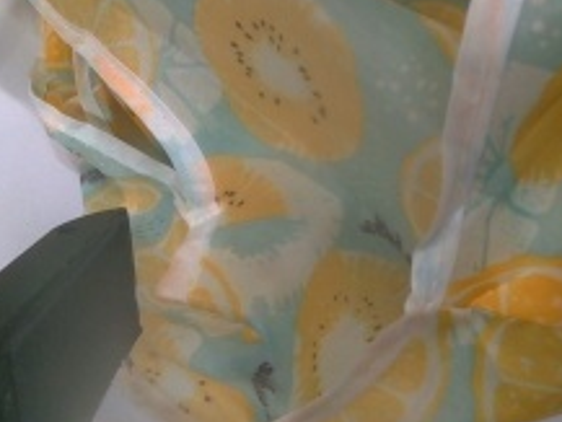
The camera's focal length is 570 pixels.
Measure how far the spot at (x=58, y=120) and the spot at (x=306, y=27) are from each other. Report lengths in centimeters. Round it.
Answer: It comes to 12cm.
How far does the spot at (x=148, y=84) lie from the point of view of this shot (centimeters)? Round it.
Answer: It's roughly 14cm from the lens.
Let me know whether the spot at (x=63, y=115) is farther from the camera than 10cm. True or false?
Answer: true
